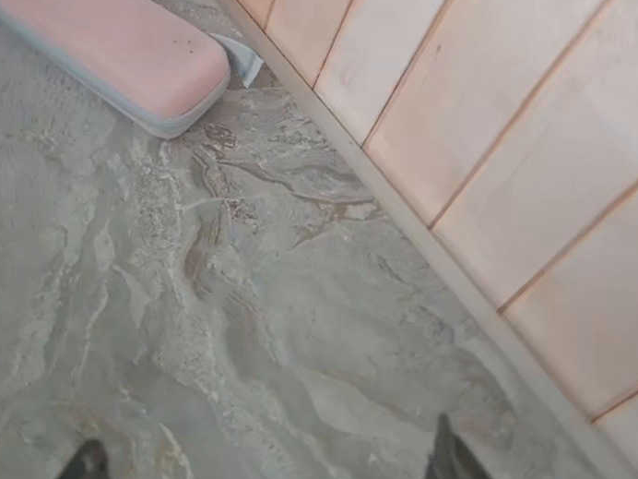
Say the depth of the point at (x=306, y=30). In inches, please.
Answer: 19.0 inches
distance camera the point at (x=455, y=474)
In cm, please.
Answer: 9.2 centimetres
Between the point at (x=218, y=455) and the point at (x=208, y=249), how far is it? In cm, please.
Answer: 10.8 centimetres
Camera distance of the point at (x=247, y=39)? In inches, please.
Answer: 18.8 inches
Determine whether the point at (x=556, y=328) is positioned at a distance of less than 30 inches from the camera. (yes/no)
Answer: yes
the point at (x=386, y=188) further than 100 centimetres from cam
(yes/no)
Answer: no
